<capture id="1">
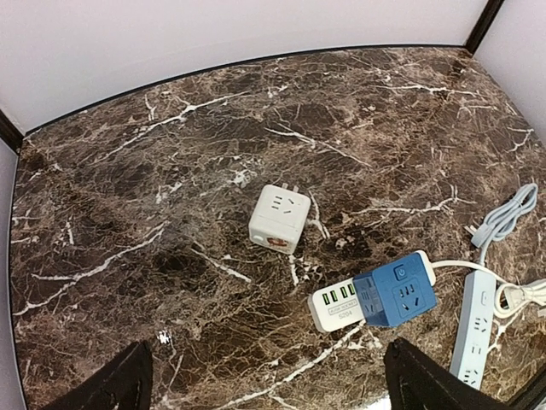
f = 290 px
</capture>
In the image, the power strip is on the right.
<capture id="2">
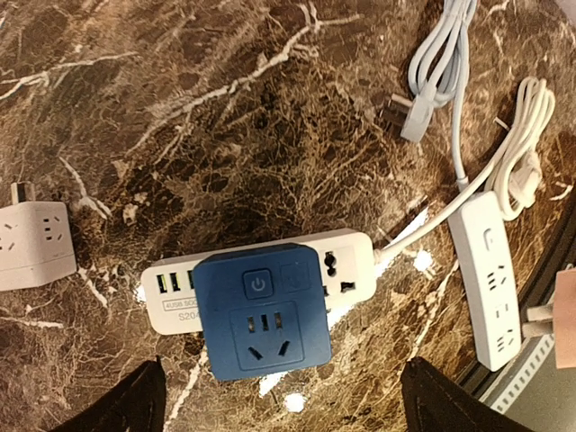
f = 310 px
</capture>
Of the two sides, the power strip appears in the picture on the right.
